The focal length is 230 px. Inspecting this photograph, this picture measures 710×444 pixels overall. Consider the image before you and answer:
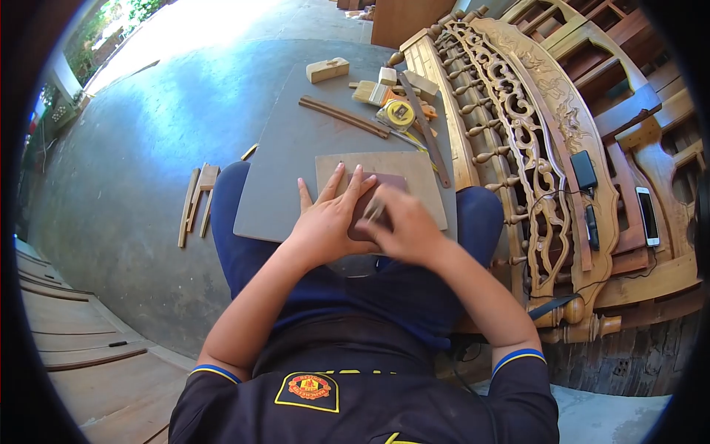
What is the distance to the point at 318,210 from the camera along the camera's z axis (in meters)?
0.314

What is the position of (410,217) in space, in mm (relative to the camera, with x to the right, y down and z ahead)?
(58, -12, 290)

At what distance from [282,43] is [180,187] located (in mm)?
1163

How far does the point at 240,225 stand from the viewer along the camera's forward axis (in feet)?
1.107

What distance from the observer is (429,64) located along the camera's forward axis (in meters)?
0.834

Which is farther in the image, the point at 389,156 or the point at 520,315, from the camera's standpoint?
the point at 389,156

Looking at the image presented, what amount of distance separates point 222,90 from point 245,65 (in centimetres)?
24.5

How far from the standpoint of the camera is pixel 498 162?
64.8 centimetres

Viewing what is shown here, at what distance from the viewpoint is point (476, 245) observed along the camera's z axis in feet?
1.345

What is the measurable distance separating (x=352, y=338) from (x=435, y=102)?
0.546 metres

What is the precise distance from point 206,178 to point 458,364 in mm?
1280

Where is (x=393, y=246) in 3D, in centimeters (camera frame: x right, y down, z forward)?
(3.8, 2.7, 30.7)

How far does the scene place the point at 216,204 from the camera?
40.0 cm

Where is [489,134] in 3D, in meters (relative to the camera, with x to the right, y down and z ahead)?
(0.446, -0.334, 0.682)

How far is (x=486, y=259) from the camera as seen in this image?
16.17 inches

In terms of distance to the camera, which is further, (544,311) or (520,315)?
(544,311)

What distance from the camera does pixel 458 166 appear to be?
2.196 feet

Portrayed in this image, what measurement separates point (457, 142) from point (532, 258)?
17.38 inches

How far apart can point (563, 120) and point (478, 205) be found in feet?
1.412

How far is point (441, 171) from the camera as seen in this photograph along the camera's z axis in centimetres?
43.3
